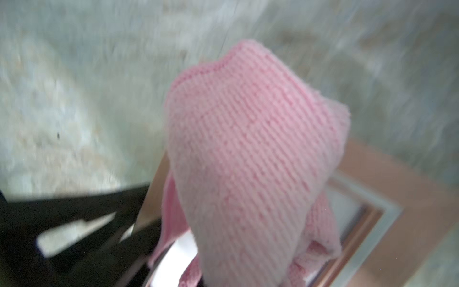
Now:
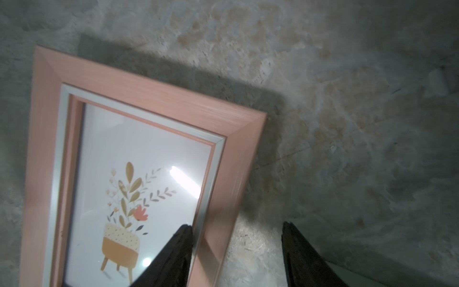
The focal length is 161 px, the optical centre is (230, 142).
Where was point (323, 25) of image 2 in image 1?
out of view
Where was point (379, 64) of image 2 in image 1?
out of view
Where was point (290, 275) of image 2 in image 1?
on the gripper
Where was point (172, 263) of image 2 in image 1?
on the gripper
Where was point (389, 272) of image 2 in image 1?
out of view
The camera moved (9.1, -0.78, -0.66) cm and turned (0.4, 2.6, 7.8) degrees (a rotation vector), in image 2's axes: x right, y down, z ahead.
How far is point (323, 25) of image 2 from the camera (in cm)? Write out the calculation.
Same point in image 1: out of view, so can't triangulate
Estimated depth: about 8.2 cm
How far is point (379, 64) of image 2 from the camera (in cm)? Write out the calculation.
Same point in image 1: out of view, so can't triangulate
Estimated depth: about 8.1 cm
